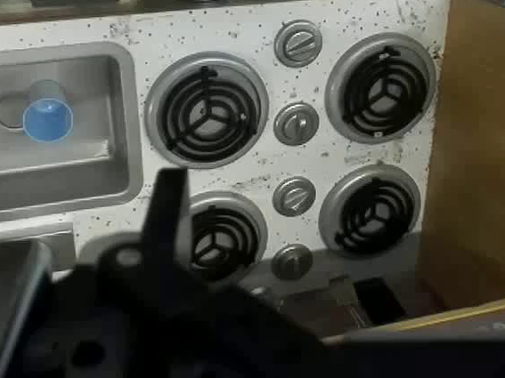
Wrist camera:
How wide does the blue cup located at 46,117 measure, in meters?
Around 0.045 meters

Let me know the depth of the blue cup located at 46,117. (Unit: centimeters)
Around 63.9 centimeters

